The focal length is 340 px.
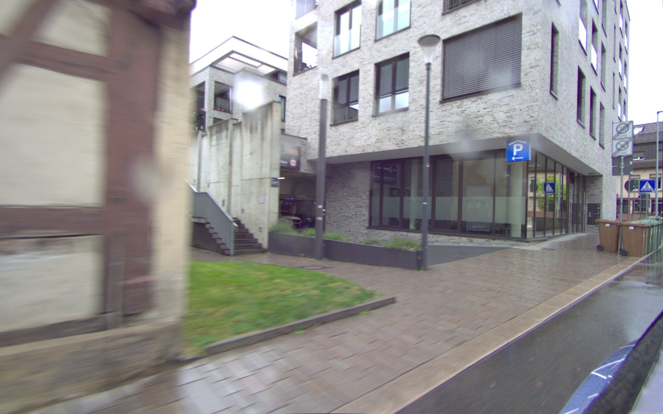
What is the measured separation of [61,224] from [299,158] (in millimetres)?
15688

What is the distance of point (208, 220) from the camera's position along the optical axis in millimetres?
12680

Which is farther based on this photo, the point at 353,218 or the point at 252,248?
the point at 353,218

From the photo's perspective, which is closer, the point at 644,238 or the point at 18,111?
the point at 18,111

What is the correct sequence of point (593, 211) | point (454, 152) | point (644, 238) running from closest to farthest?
point (644, 238) → point (454, 152) → point (593, 211)

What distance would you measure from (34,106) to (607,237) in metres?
15.3

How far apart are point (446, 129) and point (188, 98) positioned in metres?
11.4

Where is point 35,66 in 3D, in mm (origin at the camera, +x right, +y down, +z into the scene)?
(-2081, -936, 2443)

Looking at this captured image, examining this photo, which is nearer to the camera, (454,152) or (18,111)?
(18,111)

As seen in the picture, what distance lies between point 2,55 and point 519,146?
12.5 meters

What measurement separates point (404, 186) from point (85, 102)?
19.0m

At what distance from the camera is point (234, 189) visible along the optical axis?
1456cm

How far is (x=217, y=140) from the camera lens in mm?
15658

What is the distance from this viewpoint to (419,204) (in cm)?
2375

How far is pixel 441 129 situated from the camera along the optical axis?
13.0 m

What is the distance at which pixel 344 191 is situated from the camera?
1938 centimetres

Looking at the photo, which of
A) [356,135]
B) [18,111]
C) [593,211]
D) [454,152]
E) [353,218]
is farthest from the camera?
[593,211]

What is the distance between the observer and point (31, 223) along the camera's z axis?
2.42m

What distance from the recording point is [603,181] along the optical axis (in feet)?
67.1

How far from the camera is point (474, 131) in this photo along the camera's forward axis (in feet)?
39.7

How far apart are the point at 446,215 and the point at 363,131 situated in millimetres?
9812

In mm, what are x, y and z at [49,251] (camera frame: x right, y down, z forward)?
(-2026, 342, 2506)

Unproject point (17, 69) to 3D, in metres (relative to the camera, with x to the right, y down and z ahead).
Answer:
(-2.15, -0.90, 2.39)
